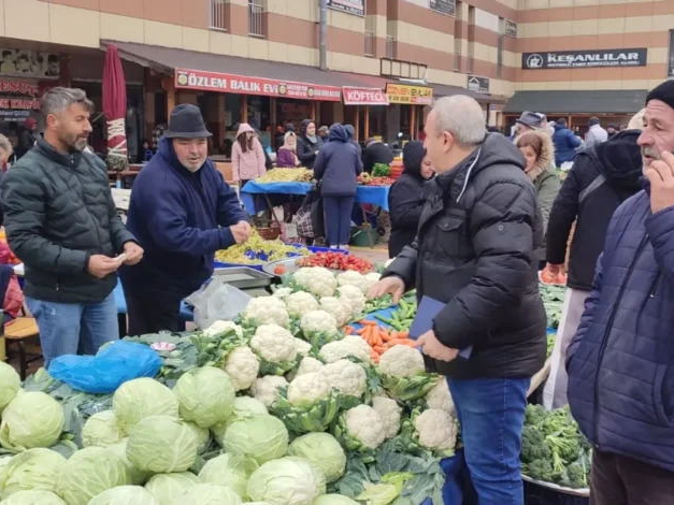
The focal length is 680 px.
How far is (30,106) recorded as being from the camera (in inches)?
517

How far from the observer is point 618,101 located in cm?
3221

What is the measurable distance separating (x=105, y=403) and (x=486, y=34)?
3115 centimetres

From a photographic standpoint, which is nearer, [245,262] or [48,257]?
[48,257]

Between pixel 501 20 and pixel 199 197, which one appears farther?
pixel 501 20

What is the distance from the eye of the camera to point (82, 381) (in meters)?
2.76

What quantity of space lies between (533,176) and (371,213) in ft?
18.9

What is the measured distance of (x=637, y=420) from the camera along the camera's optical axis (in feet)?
6.23

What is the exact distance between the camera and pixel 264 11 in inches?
683

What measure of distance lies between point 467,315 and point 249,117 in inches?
663

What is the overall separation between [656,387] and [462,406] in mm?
891

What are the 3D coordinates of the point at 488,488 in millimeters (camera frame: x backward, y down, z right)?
(-2616, 902, 580)

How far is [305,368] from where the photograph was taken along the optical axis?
9.89 feet

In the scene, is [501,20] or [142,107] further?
[501,20]

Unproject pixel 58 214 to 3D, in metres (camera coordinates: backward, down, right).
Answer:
(-3.49, -0.20, -1.42)

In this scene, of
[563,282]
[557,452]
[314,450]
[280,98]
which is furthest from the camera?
[280,98]

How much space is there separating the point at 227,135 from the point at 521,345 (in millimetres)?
15511

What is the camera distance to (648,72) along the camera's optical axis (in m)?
32.8

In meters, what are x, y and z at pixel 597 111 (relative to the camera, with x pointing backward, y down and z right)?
(-31.77, -6.56, 12.08)

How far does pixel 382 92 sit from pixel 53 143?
17356mm

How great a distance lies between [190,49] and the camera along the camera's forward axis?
15136 mm

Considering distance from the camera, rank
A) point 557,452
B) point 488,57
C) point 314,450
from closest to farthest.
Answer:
point 314,450 → point 557,452 → point 488,57

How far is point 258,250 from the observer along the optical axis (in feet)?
22.4
